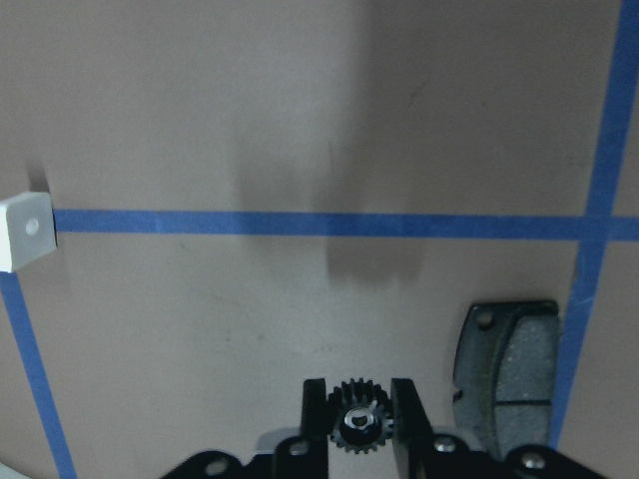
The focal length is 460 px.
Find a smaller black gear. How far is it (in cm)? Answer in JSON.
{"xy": [360, 403], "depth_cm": 14.0}
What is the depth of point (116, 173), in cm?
18.0
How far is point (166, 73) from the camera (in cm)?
16.5
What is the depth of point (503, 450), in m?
0.207
